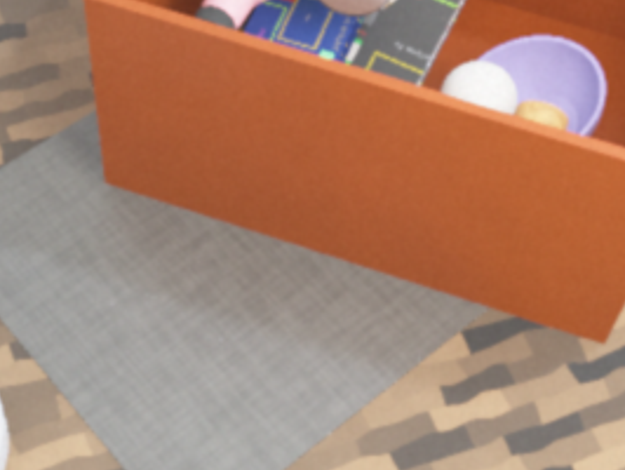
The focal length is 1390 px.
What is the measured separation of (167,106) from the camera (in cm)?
97.0

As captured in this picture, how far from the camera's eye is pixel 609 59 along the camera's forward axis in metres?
1.177

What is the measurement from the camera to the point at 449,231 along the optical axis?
0.982 metres

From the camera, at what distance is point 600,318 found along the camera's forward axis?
1010 mm

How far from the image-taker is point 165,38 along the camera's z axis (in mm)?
907

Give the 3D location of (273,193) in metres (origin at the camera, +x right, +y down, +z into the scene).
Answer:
(-0.028, -0.030, 1.017)

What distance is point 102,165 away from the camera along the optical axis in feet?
3.587

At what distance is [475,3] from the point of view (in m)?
1.201

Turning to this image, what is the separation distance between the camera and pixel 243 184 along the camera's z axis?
1020 millimetres

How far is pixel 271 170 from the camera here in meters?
0.993
